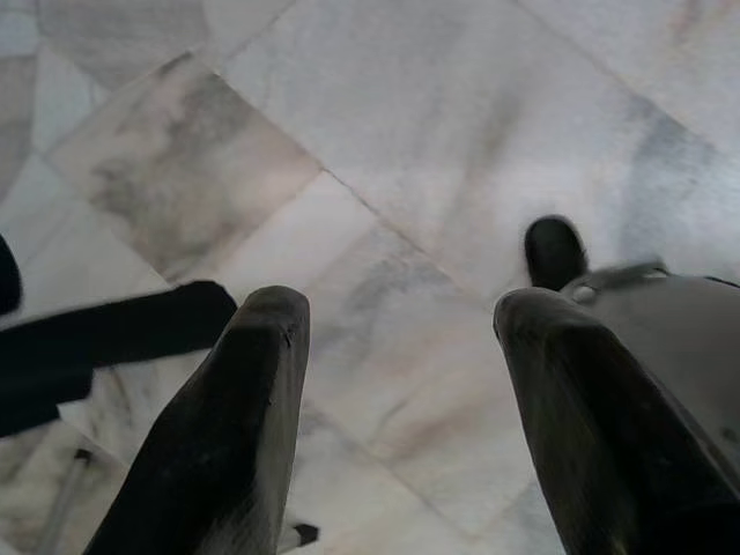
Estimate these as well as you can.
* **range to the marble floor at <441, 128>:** 63.0 cm
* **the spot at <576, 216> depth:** 60.3 cm
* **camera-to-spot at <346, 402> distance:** 69.8 cm
